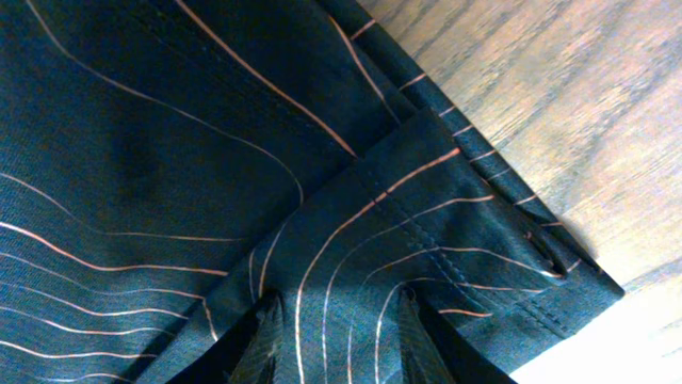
- the patterned cloth at (245, 161) along-axis offset from fingertips: 1.0 cm
- the patterned cloth at (245, 161) vertical misalignment, end effector frame: up 4.2 cm
- left or right from the fingertips to the patterned cloth at (245, 161): left
